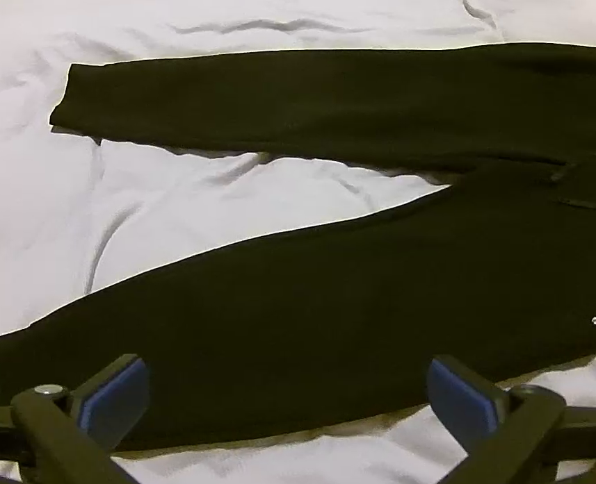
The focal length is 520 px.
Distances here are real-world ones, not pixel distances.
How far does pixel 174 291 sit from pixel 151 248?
0.316ft

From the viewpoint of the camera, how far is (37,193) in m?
0.586

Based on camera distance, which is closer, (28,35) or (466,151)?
(466,151)

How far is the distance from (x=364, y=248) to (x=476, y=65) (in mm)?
351

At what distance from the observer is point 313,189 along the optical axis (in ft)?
1.964

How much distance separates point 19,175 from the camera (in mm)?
602

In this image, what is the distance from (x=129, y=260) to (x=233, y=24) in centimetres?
45.3

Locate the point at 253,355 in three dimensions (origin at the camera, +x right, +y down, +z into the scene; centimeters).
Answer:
(-3.8, 9.7, 44.1)

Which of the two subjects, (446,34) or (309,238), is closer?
(309,238)

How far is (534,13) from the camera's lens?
0.770m

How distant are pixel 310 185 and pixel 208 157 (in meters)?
0.130

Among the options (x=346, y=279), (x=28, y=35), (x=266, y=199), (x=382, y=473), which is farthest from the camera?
(x=28, y=35)

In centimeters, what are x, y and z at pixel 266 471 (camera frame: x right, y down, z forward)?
(-2.5, 18.5, 39.4)

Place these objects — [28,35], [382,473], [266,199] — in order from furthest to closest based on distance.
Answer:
1. [28,35]
2. [266,199]
3. [382,473]

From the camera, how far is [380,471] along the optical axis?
1.283 ft

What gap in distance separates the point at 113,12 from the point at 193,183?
43.4cm

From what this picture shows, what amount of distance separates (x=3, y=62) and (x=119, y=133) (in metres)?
0.320

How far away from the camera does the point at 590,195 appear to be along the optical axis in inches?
21.80

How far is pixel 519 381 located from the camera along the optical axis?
17.56 inches

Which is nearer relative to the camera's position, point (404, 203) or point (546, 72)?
point (404, 203)

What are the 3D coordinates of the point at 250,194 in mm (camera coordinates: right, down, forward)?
(-54, -54, 591)

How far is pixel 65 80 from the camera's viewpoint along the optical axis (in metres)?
0.705

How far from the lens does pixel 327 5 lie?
822 millimetres
